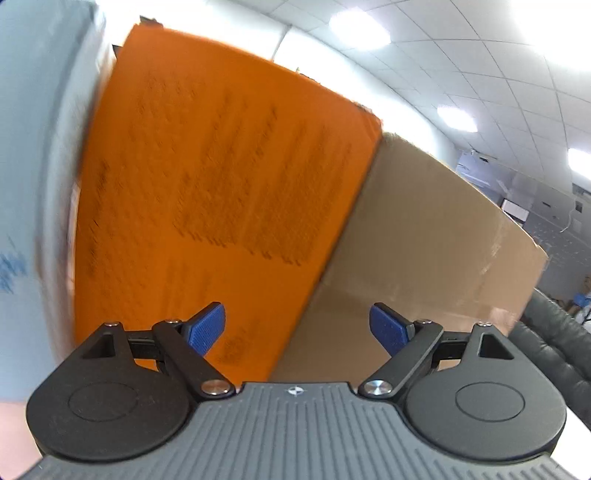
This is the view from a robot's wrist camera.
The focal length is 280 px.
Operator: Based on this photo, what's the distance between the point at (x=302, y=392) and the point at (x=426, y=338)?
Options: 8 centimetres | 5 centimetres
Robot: 5 centimetres
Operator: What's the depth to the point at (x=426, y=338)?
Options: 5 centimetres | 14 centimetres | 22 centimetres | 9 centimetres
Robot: 9 centimetres
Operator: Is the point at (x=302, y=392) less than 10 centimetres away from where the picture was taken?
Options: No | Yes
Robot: Yes
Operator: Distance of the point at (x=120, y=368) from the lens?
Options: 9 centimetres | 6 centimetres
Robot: 6 centimetres
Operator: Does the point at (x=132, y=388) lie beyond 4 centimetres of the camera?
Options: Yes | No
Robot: Yes
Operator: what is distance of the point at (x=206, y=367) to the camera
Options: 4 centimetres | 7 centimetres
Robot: 7 centimetres
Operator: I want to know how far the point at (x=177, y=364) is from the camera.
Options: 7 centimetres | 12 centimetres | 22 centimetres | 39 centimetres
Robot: 7 centimetres
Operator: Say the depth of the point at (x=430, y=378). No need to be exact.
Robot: 6 centimetres
